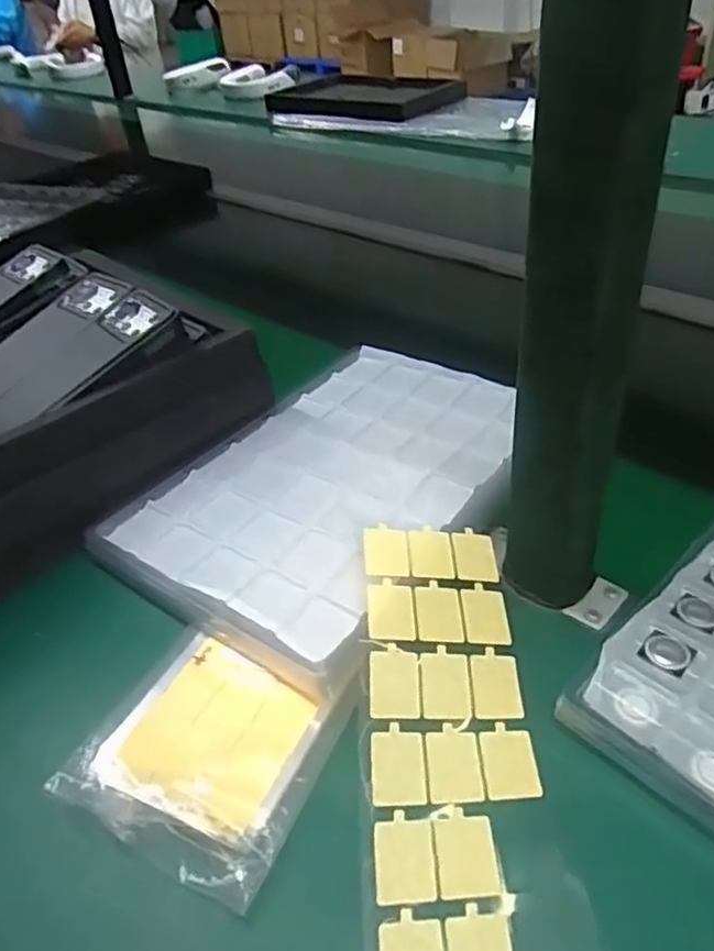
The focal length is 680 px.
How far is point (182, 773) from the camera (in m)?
0.351
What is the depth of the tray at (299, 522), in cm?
51.9
